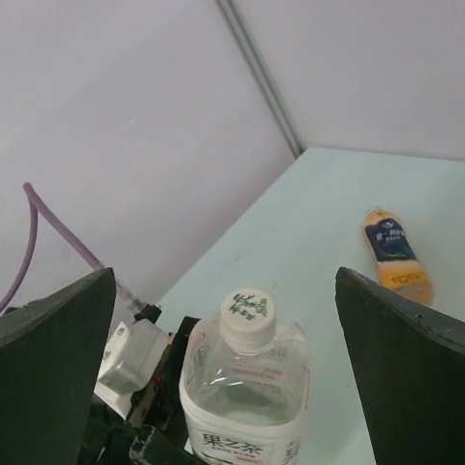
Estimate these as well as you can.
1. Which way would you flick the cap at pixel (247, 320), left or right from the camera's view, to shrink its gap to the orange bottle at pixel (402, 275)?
right
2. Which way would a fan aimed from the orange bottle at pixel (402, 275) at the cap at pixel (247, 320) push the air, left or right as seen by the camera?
left
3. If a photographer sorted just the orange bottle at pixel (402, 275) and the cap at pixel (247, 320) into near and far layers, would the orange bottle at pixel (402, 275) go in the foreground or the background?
the background
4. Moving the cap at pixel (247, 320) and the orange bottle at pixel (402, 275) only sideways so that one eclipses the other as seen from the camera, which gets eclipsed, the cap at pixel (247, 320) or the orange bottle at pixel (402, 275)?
the orange bottle
